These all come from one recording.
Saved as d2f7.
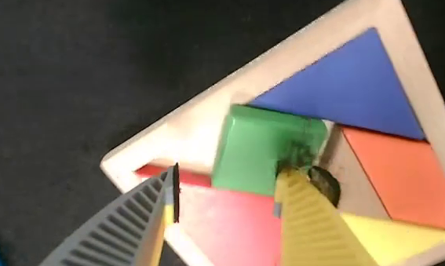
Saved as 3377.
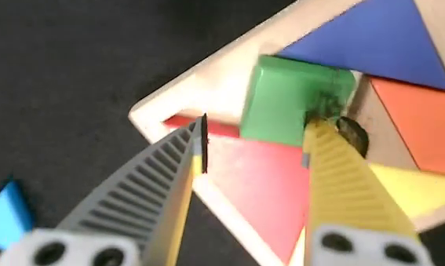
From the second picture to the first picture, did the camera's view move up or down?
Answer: up
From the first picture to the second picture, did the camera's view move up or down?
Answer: down
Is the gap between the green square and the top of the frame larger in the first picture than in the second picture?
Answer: yes
